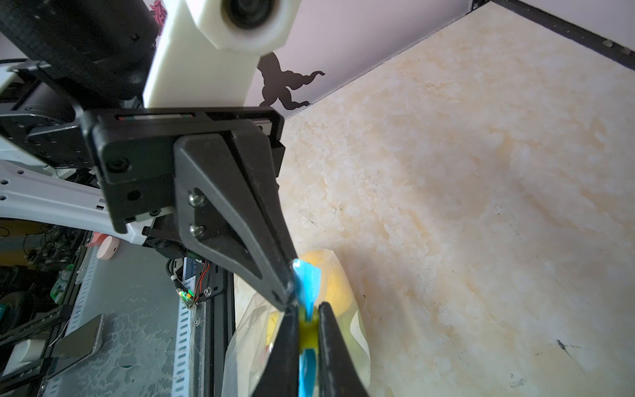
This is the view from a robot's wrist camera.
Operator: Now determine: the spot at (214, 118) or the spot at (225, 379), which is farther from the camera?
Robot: The spot at (225, 379).
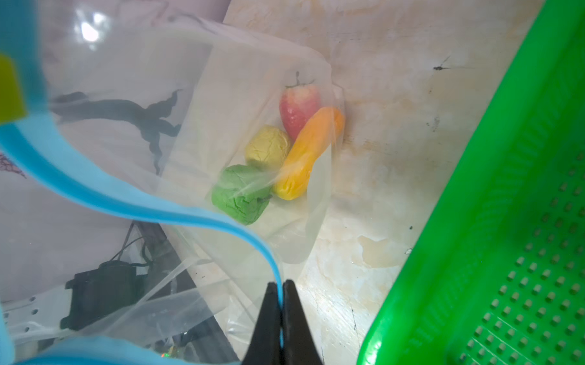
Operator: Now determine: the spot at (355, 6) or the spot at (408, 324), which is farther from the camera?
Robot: The spot at (355, 6).
